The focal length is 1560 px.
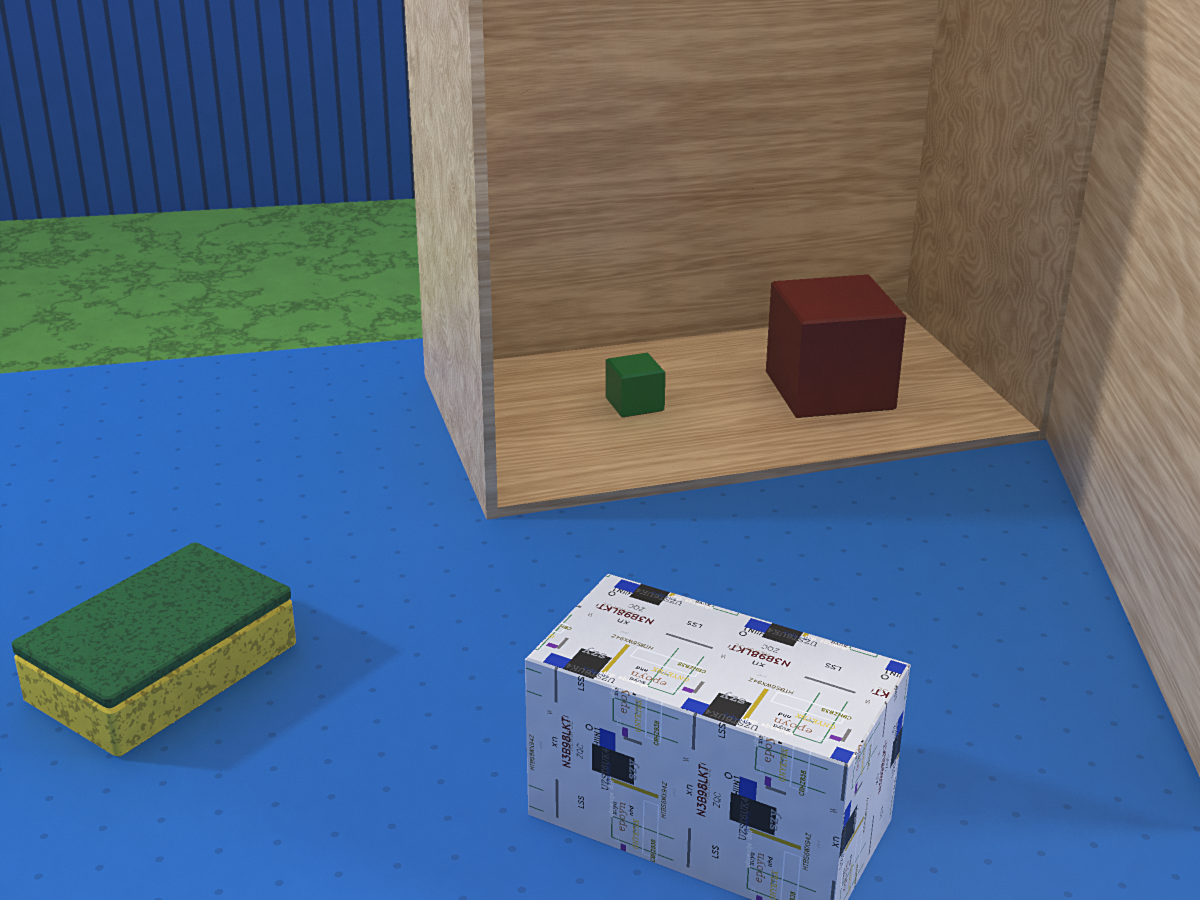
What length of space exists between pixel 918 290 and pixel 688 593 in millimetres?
348

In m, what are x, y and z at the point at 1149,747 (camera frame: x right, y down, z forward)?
(0.228, 0.123, 0.647)

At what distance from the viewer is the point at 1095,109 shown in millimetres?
789

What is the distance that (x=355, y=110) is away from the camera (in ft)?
11.610

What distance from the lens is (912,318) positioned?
39.90 inches

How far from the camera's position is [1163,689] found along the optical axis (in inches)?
26.44

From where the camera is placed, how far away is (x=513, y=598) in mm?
740

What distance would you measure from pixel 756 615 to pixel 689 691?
0.587ft

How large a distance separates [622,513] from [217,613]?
0.742 feet

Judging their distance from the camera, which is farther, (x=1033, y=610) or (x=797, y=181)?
(x=797, y=181)

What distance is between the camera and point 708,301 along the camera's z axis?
979 mm

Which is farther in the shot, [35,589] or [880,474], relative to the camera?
[880,474]

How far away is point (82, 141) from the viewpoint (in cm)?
346.6

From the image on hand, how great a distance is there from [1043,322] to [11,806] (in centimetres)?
57.6

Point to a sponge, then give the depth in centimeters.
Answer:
[154, 646], 65.1 centimeters

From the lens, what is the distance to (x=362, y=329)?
301.2cm

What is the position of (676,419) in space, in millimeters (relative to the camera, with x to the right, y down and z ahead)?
(44, -17, 888)

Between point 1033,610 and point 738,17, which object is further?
point 738,17
